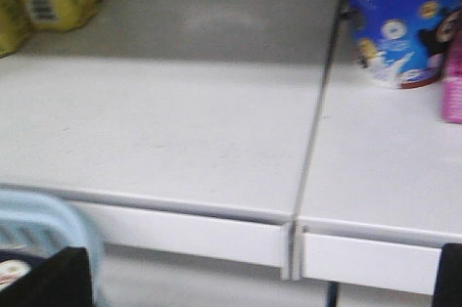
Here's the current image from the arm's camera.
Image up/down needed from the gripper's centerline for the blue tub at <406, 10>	up
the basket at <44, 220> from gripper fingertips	0.228 m
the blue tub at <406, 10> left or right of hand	right
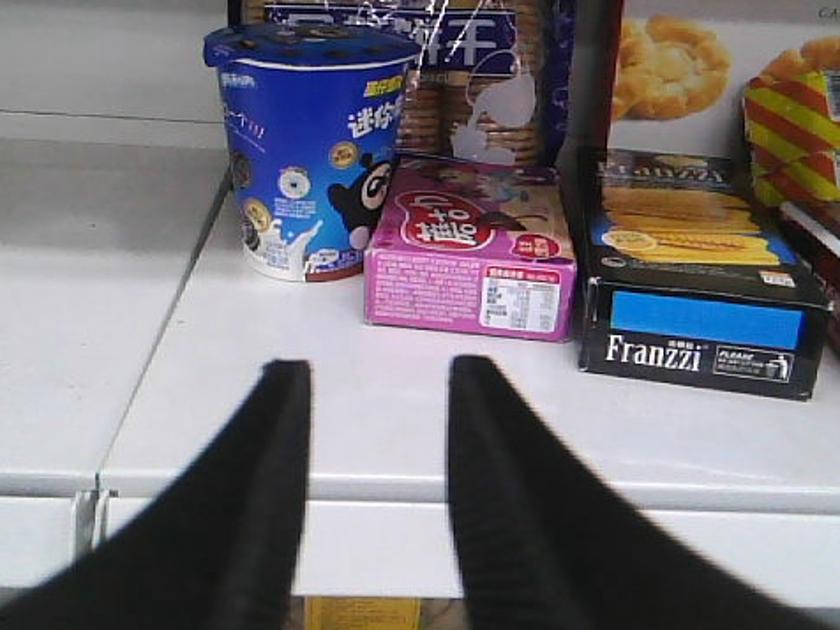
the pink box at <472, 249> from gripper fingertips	0.244 m
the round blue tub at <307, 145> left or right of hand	left
